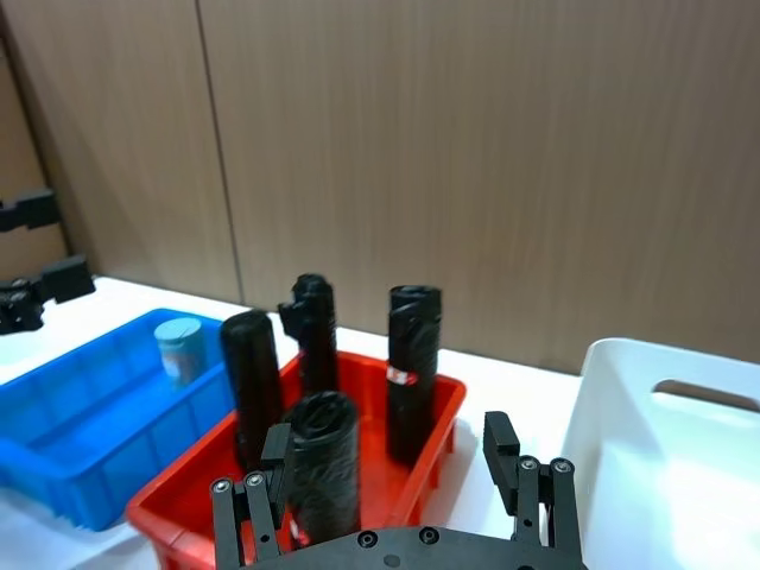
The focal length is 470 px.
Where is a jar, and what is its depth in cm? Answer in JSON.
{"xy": [179, 347], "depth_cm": 49.8}
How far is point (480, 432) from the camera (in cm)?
47.7
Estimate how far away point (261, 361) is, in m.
0.353
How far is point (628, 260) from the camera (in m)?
0.491
